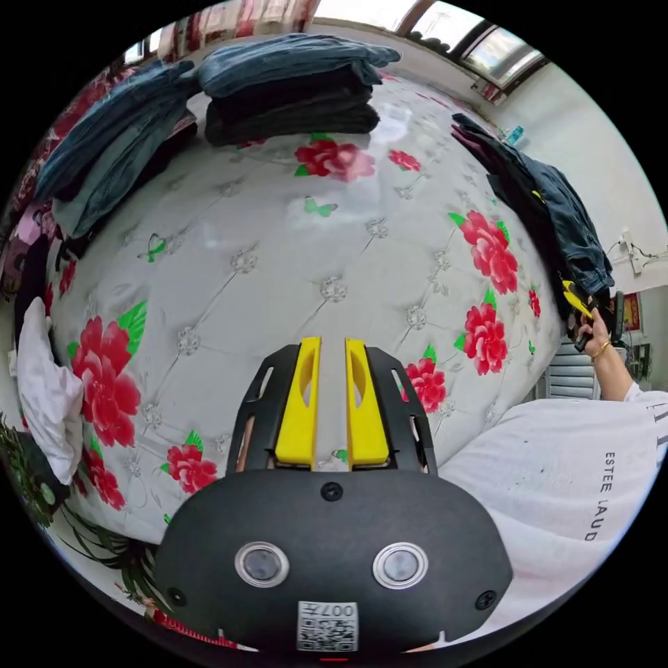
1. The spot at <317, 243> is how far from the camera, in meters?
0.284 m.
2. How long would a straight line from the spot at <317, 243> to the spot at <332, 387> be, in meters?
0.219 m.
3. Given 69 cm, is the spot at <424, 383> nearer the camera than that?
Yes.
